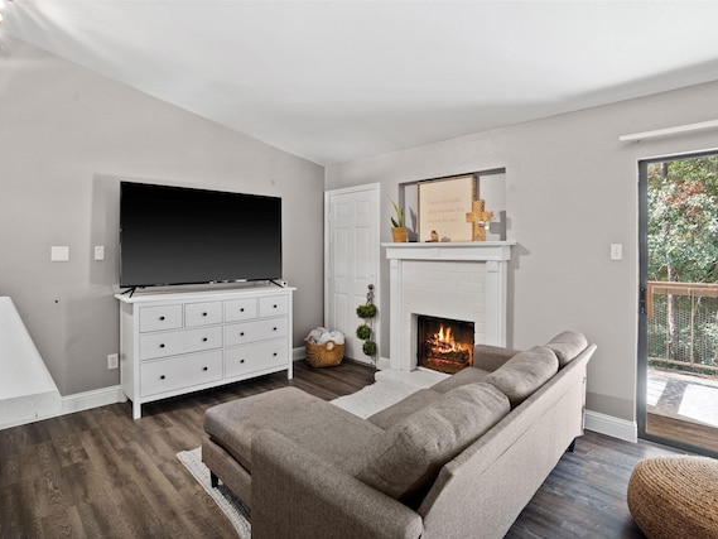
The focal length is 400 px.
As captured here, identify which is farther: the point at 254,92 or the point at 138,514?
the point at 254,92

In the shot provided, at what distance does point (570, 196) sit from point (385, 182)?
186 cm

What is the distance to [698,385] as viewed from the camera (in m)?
2.68

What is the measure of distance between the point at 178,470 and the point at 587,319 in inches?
114

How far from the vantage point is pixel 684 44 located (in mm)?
2150

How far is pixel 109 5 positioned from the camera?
7.96 ft

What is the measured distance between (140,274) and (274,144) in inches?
78.2

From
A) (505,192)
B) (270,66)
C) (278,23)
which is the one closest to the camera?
(278,23)

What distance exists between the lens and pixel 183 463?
7.88 ft

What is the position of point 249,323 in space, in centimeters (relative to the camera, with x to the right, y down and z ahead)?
(-101, 50, 366)

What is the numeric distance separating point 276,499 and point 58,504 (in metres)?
1.46

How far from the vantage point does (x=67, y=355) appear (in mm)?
3173

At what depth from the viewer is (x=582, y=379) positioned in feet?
8.01

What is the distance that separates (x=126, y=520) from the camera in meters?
1.92

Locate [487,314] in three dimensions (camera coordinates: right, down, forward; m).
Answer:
(1.09, 0.38, 3.40)

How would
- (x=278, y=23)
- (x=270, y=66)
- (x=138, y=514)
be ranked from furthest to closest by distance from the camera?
(x=270, y=66) > (x=278, y=23) > (x=138, y=514)

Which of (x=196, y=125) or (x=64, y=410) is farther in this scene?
(x=196, y=125)

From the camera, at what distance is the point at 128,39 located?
276 centimetres

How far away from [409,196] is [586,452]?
266 cm

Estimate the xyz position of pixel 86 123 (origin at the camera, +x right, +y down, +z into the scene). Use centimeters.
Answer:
(-220, -118, 321)

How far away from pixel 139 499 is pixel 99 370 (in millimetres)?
1654

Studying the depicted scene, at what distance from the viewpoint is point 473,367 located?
284 centimetres
